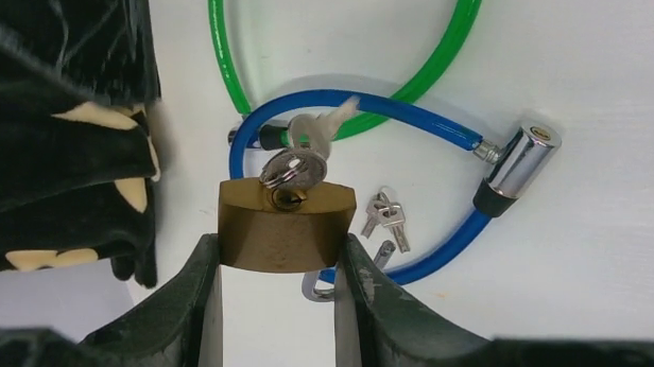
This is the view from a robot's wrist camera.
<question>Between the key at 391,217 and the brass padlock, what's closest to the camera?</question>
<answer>The brass padlock</answer>
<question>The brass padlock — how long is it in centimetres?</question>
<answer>Roughly 3.7cm</answer>
